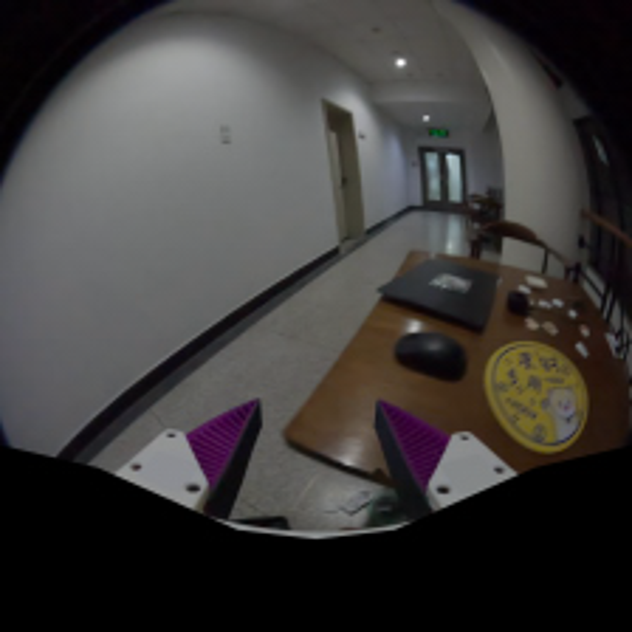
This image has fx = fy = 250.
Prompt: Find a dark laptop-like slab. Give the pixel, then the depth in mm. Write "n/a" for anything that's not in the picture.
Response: (450, 292), 464 mm

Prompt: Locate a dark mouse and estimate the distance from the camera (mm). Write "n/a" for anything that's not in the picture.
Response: (430, 354), 298 mm

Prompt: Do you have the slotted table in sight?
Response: No

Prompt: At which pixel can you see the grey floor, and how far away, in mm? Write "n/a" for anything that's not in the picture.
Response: (269, 325), 1925 mm

